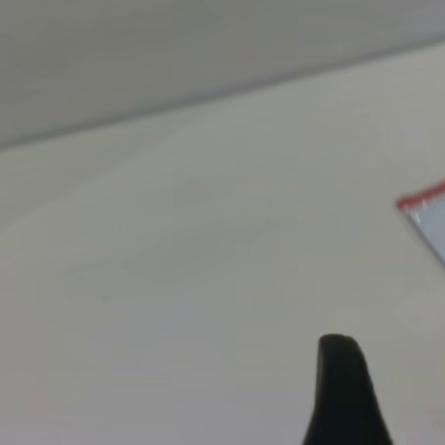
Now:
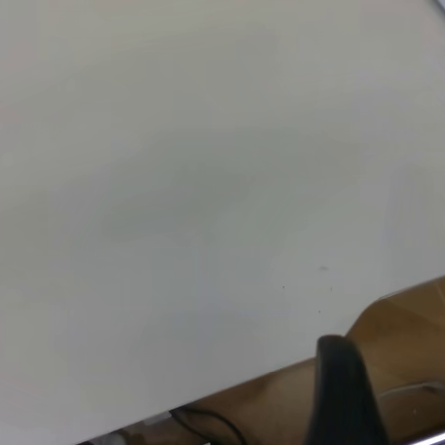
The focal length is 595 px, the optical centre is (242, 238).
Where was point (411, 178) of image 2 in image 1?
[434, 419]
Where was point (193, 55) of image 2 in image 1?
[267, 305]
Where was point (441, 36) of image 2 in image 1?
out of view
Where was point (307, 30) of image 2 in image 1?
[353, 293]
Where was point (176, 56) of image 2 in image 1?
[255, 306]
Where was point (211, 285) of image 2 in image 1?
out of view
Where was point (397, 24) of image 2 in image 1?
[422, 293]
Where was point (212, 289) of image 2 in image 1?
out of view
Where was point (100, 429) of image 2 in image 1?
out of view
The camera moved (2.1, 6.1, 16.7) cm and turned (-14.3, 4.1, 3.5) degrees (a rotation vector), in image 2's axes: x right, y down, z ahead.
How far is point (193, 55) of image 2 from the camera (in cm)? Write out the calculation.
In image 1: (267, 305)
Lens distortion: small
With the camera's turn undone = (267, 305) rotated by (14.3, -4.1, -3.5) degrees = (224, 155)
Shift in y = 155 - 55 = 100 px
Pixels from centre = 155 - 238 = -83 px
Depth = (focal length * move down - pixels from centre * move ahead) / shift = (595 * 6.1 - (-83) * 16.7) / 100 = (3629.5 - (-1386.1)) / 100 = 5015.6 / 100 = 50.2 cm
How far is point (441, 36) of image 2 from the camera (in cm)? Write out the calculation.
In image 1: out of view, so can't triangulate
Estimated depth ~ 49.6 cm
